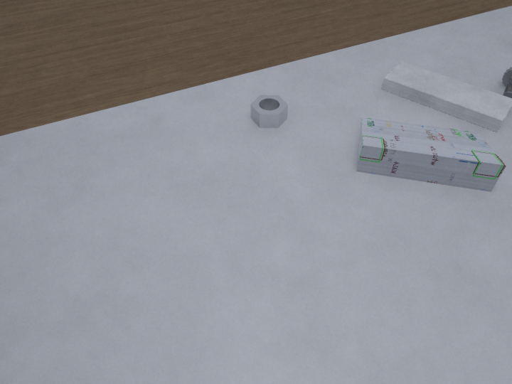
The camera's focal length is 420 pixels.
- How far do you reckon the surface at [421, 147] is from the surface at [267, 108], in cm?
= 18.7
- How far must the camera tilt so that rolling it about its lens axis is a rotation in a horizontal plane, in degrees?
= 44
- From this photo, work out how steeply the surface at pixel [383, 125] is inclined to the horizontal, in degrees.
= 20
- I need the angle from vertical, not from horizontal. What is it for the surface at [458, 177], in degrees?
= 0
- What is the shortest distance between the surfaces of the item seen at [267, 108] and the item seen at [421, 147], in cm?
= 8.8
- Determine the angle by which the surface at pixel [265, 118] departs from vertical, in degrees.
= 0
